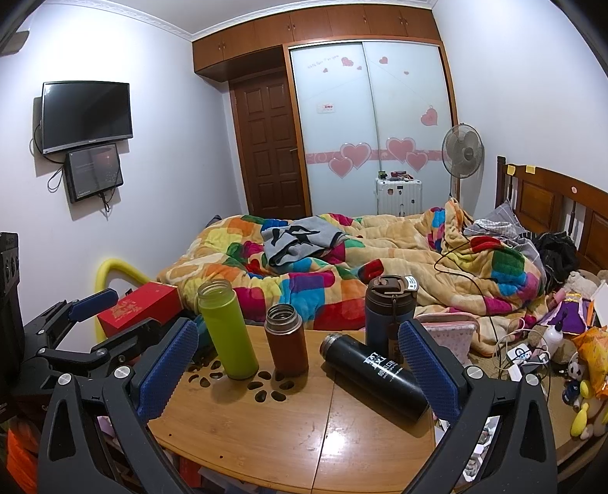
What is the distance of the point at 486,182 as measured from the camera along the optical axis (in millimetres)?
1439

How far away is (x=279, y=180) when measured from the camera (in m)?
2.88

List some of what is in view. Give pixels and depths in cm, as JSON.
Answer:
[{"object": "table", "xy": [263, 435], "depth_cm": 26.2}]

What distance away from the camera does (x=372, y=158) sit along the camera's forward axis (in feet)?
6.77

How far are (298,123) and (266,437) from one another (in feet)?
7.34

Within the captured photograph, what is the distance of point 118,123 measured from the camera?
103.3 cm

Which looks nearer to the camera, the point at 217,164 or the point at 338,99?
the point at 338,99

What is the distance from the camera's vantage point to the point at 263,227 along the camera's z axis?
1.25 metres

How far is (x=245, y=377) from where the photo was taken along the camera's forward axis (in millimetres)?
367

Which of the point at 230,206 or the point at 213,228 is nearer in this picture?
the point at 213,228

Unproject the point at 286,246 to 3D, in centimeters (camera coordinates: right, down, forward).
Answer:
(-6.7, -0.1, 93.6)

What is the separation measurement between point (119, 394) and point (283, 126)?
9.685 ft

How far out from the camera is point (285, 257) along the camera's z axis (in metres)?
0.92

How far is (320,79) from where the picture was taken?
1837 mm

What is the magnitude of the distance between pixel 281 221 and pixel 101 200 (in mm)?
1149

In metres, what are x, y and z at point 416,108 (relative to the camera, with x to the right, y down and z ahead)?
(1.044, -1.282, 1.767)

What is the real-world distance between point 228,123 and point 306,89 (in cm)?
125.9

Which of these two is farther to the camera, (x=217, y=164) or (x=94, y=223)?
(x=217, y=164)
